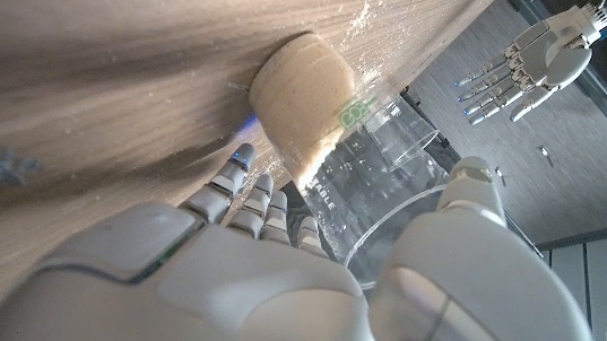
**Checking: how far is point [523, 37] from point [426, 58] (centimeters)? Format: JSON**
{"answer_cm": 26.4}

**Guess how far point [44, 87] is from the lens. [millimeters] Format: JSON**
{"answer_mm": 77}

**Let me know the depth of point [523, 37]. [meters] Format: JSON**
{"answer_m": 0.441}

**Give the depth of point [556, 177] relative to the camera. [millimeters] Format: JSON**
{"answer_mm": 1721}

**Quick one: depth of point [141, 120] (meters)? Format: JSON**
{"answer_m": 0.115}

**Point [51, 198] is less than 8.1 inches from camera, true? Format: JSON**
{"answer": true}

